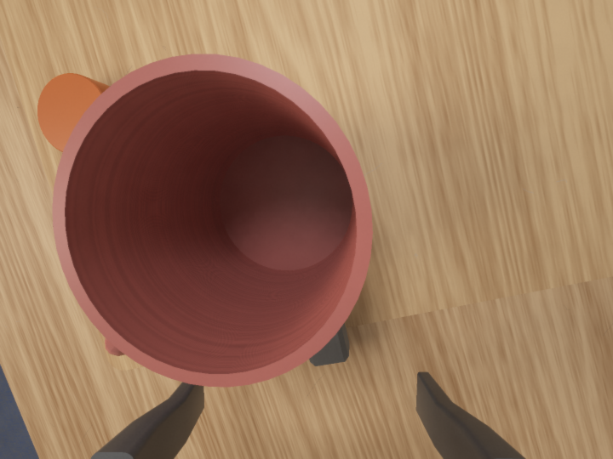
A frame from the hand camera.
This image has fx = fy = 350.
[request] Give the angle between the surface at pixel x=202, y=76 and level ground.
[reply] Roughly 90 degrees.
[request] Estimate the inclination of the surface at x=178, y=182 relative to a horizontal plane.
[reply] Roughly 89 degrees.
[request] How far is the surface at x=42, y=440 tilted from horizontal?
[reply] Roughly 0 degrees.
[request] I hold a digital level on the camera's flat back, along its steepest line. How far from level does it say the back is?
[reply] Roughly 11 degrees.
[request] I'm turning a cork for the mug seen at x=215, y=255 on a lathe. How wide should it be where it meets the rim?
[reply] Roughly 3.2 inches.
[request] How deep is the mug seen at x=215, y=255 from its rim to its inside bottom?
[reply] Roughly 4.3 inches.
